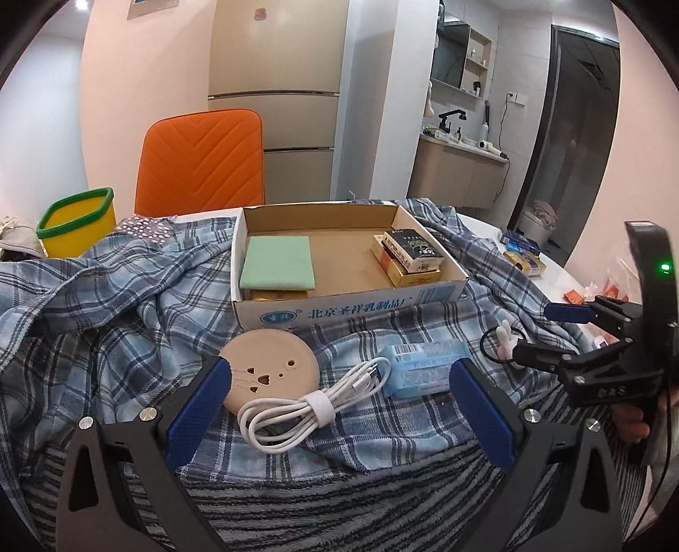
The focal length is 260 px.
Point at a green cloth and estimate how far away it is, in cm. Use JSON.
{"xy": [278, 261], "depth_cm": 26.0}
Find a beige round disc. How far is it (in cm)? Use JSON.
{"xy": [272, 365], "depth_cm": 18.3}
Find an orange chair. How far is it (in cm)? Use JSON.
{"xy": [204, 161], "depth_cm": 52.8}
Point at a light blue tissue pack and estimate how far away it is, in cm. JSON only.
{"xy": [429, 365], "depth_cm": 18.9}
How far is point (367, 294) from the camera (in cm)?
23.0
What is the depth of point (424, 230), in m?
0.34
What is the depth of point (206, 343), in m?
0.20
